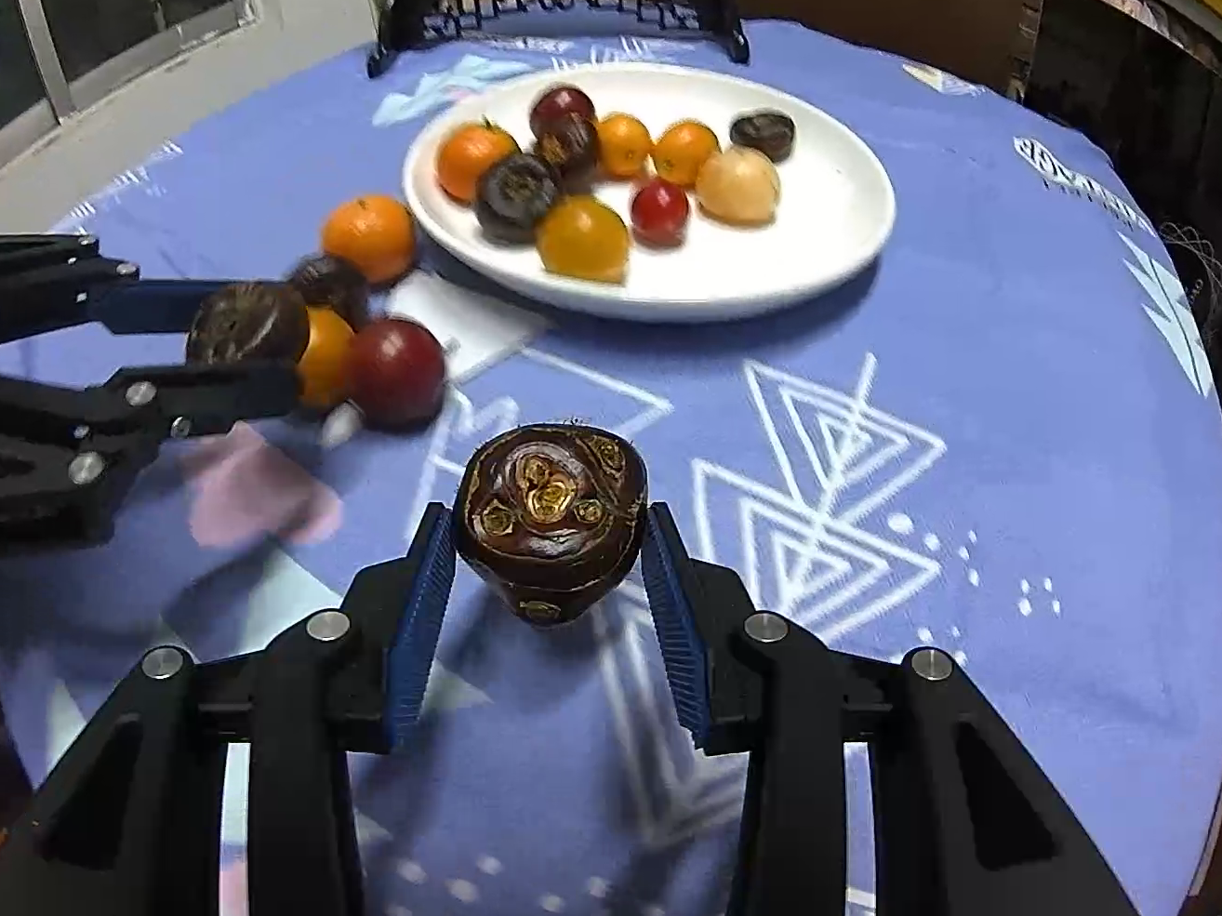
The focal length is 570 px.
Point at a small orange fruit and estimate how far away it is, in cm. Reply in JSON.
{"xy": [324, 355], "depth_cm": 19.9}
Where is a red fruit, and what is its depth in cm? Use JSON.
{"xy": [398, 371], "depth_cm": 18.8}
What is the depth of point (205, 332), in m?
0.148
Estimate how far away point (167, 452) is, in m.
0.203
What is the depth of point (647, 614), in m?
0.152
